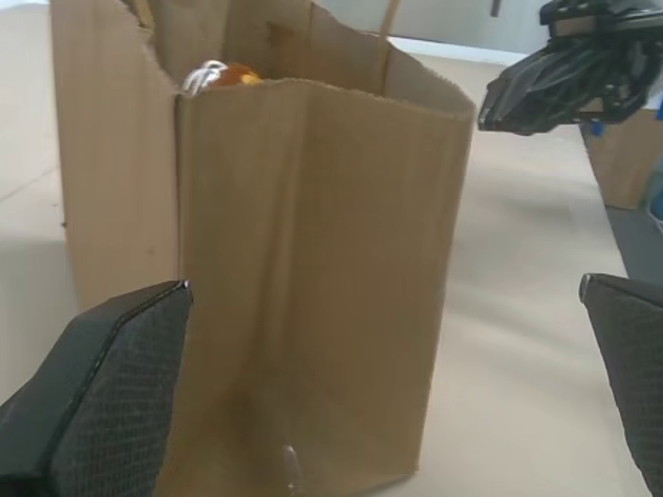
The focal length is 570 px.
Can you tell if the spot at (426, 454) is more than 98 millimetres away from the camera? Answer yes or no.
Yes.
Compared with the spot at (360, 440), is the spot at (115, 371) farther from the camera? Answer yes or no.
No.
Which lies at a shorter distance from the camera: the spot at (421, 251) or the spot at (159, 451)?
The spot at (159, 451).
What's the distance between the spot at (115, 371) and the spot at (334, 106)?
About 99 millimetres.
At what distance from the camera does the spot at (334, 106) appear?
About 149 millimetres.
